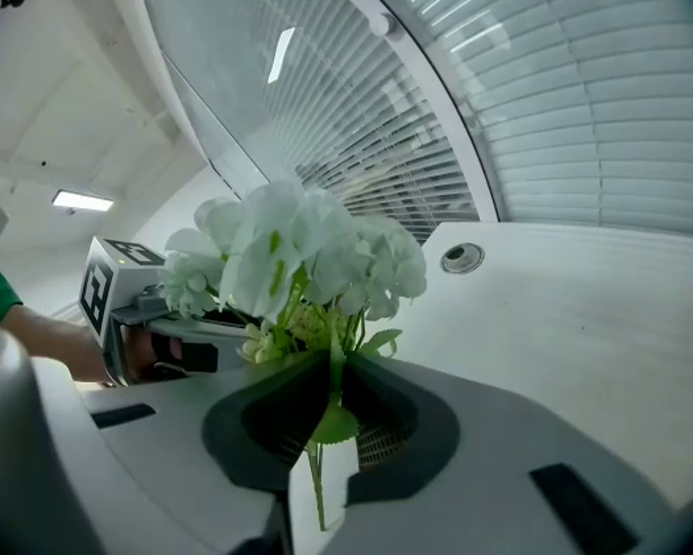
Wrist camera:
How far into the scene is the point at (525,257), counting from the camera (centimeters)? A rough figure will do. 21 centimeters.
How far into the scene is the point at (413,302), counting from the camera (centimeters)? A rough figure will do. 28 centimeters.
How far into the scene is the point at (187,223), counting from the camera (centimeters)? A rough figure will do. 290 centimeters.
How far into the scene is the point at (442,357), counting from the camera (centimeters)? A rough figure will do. 20 centimeters.
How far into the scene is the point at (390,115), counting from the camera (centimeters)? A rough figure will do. 29 centimeters.
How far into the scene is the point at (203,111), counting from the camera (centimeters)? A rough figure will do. 87 centimeters.
